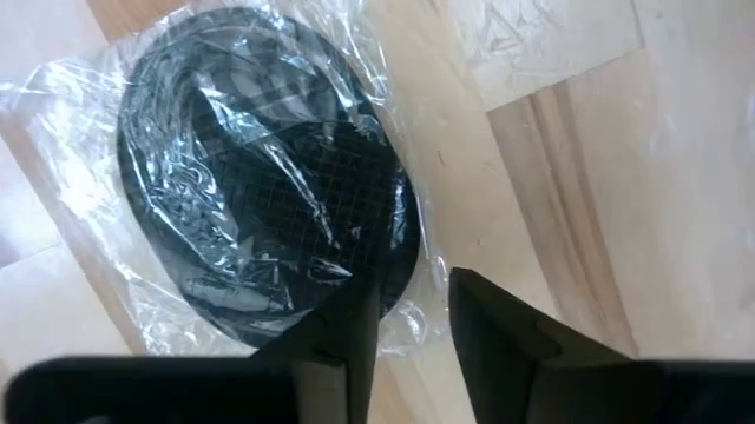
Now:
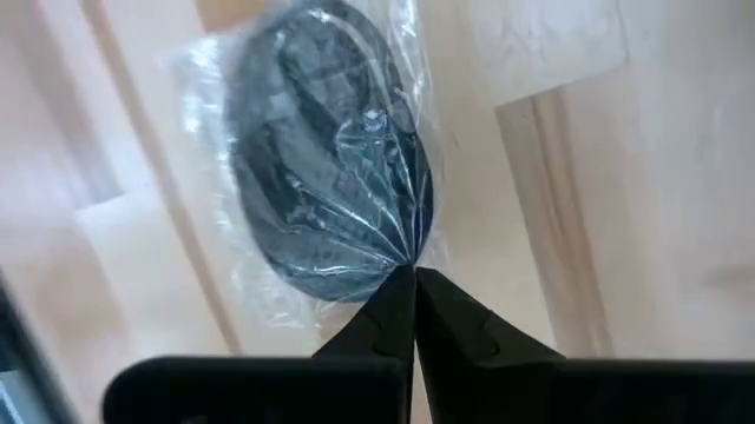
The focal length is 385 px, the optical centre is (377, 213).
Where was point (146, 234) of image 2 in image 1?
[60, 309]
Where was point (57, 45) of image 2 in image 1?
out of view
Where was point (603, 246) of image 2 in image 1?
[628, 268]
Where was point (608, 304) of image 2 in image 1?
[638, 334]
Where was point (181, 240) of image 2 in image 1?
[106, 311]
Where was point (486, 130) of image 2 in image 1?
[478, 141]
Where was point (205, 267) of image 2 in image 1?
[143, 342]
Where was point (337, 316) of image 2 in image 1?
hidden
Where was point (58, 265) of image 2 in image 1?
out of view
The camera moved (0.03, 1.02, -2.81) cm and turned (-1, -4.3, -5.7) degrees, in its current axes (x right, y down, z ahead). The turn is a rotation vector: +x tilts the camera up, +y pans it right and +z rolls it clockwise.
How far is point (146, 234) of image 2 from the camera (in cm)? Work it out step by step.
Same point in image 1: (60, 309)
Lens distortion: small
Without the rotation = (60, 309) rotated by (1, 4.3, 5.7) degrees = (100, 268)
Disparity in x = 100 − 146 = -46 px
Pixels from centre = 100 − 377 = -277 px
Depth = (focal length × move right − pixels from centre × move ahead) / disparity = (385 × 0.03 − (-277) × (-2.81)) / (-46) = (11.55 − 778.37) / (-46) = -766.82 / (-46) = 16.7 cm
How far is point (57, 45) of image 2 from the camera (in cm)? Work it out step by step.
Same point in image 1: out of view, so can't triangulate
Estimated depth ≈ 14.7 cm
